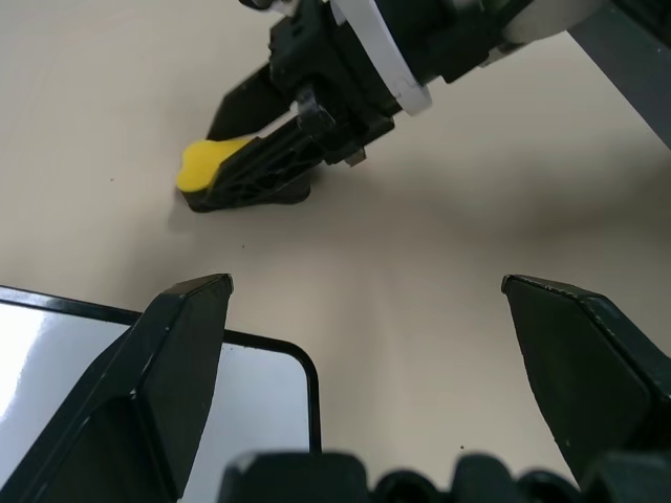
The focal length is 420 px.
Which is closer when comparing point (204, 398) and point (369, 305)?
point (204, 398)

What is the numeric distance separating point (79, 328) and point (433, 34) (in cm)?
15.0

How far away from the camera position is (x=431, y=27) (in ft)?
0.472

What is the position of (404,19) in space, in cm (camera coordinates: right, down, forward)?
(2.4, -8.1, 14.1)

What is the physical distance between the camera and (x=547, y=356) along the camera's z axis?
0.273 ft

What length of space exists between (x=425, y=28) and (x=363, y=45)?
2.3cm

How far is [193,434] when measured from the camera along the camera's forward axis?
2.98 inches

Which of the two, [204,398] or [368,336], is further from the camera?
[368,336]

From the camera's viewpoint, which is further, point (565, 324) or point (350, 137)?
point (350, 137)

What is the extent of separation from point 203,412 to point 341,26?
134 mm

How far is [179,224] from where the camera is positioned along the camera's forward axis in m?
0.211

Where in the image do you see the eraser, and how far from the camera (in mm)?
(211, 167), 210 mm

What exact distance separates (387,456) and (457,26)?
0.156 meters

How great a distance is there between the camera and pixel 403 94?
6.13 inches

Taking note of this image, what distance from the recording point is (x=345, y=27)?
0.480ft

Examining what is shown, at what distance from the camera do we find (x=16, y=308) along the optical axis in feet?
0.363

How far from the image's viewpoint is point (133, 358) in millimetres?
63

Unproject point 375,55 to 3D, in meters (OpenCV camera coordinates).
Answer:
(0.014, -0.070, 0.146)
